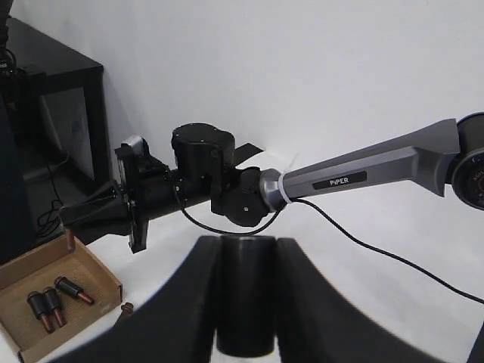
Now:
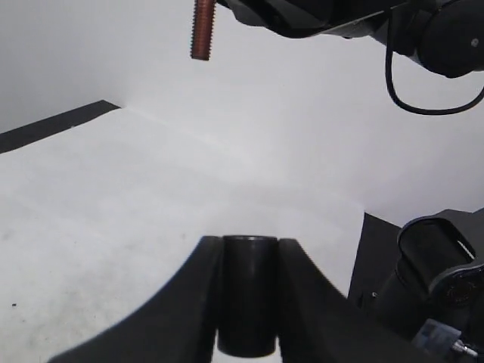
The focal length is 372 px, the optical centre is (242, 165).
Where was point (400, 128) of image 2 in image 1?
out of view
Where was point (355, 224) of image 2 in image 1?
out of view
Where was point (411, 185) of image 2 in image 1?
out of view
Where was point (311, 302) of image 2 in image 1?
on the gripper
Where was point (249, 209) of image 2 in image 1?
[374, 270]
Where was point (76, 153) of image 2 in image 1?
hidden
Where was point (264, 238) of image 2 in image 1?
on the gripper
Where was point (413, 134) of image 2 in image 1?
out of view
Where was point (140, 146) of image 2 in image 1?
hidden
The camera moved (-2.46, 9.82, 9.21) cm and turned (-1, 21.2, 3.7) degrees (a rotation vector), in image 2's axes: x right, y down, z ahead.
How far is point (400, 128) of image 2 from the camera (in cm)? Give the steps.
In image 1: out of view, so can't triangulate
Depth by eye ≈ 66.9 cm
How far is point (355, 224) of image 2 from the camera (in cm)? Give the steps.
In image 1: out of view, so can't triangulate
Depth by eye ≈ 69.4 cm
